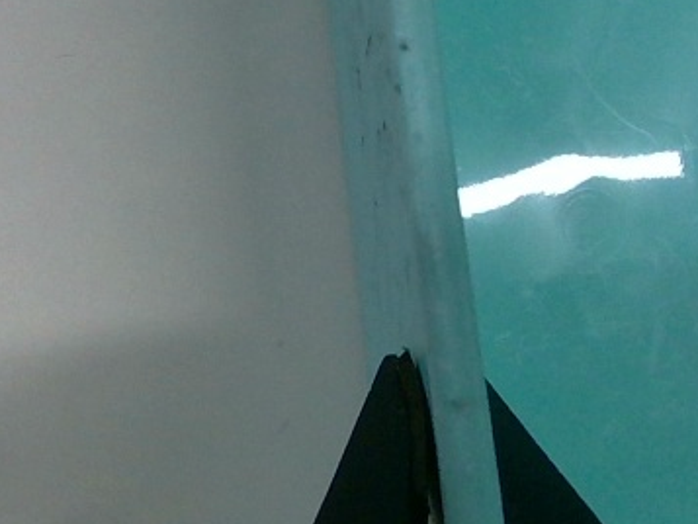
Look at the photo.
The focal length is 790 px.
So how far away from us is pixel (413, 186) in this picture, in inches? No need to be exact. Approx. 3 in.
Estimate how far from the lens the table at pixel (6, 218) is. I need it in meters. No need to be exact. Approx. 0.15 m.
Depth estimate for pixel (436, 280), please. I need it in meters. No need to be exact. Approx. 0.08 m.
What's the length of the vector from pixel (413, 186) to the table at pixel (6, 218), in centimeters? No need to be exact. Approx. 11 cm.
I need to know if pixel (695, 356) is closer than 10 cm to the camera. No.
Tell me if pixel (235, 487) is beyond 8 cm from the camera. Yes.
